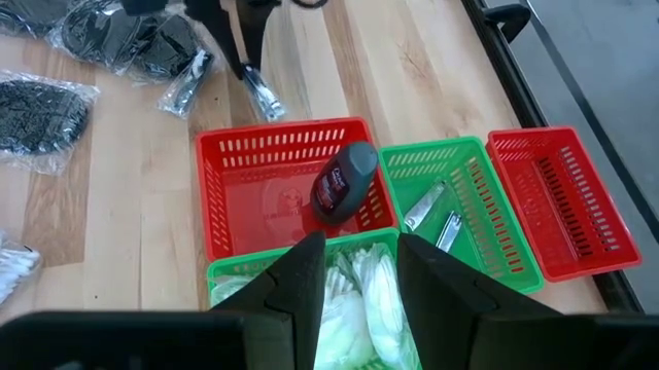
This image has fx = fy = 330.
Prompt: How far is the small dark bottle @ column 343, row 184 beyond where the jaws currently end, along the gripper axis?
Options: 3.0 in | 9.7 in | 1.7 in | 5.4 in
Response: 5.4 in

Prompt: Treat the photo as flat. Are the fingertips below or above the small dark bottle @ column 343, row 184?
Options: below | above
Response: below

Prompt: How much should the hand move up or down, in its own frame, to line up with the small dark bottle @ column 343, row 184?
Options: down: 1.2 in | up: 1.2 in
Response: down: 1.2 in

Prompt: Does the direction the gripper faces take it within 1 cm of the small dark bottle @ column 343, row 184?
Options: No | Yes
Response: No

